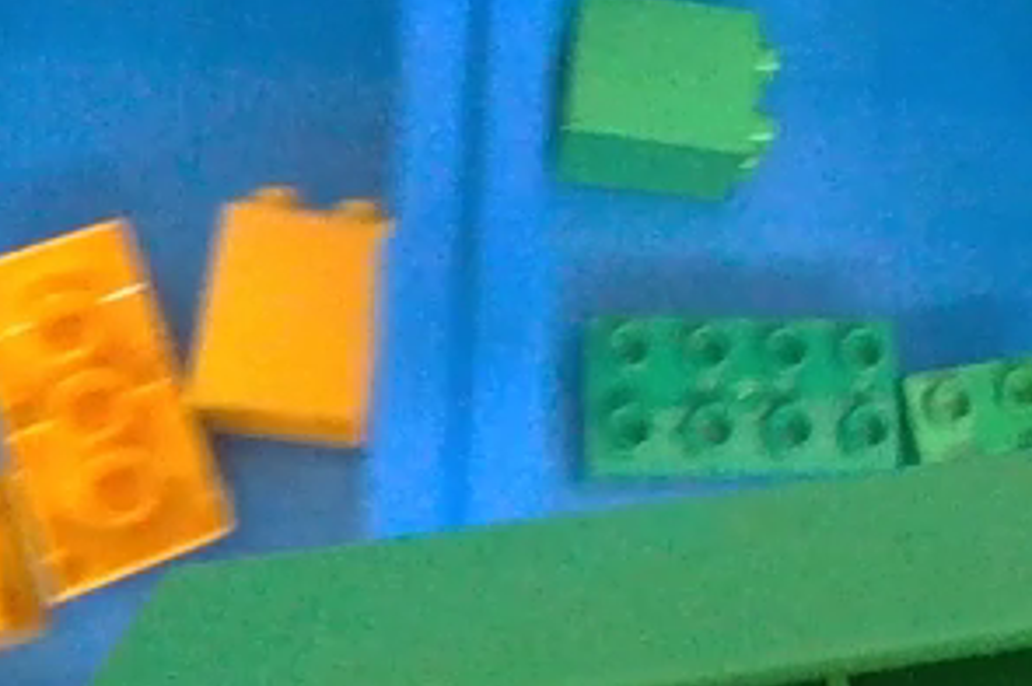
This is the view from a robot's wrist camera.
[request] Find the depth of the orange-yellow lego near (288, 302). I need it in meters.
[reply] 0.25 meters
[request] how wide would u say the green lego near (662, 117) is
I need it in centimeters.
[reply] 4 centimeters
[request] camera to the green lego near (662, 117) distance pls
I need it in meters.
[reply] 0.28 meters
